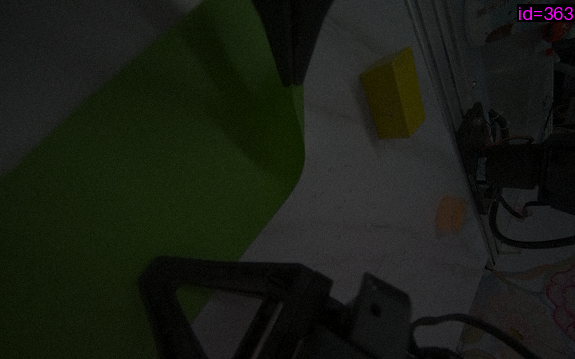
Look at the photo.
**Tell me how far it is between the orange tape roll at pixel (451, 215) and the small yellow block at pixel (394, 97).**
Roughly 7.7 inches.

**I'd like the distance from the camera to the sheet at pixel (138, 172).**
Roughly 3.8 inches from the viewpoint.

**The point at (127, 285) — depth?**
Approximately 3.9 inches.

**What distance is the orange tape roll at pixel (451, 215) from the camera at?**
About 10.5 inches from the camera.

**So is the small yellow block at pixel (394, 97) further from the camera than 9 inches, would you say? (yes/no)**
no

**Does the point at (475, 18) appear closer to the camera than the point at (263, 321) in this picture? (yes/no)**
no

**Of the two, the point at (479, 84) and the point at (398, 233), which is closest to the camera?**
The point at (398, 233) is the nearer one.

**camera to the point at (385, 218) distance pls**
It's roughly 8.4 inches from the lens.

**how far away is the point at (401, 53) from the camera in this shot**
That's 5.8 inches.

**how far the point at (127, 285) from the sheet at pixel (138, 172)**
About 2.1 inches.

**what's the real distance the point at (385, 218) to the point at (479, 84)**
Best guess: 10.4 inches.

